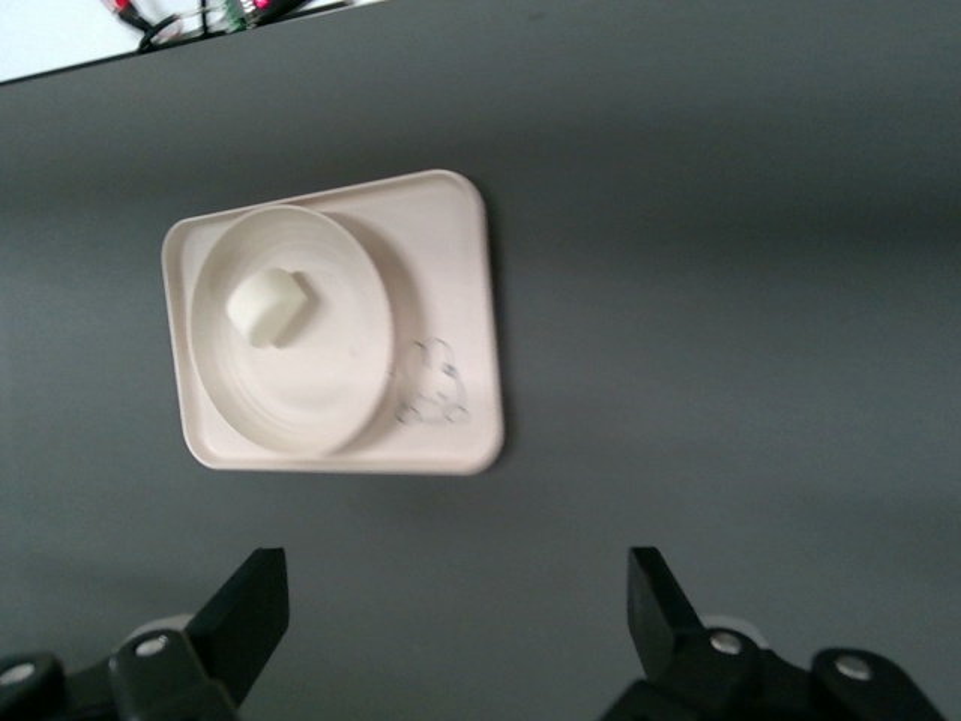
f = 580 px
The bun — how wide is it in reality, in centimeters? 6.2 cm
Can you tell how far the tray is from the camera, in centimeters? 42.8 cm
Find the depth of the plate. In centimeters, please. 47.4 cm
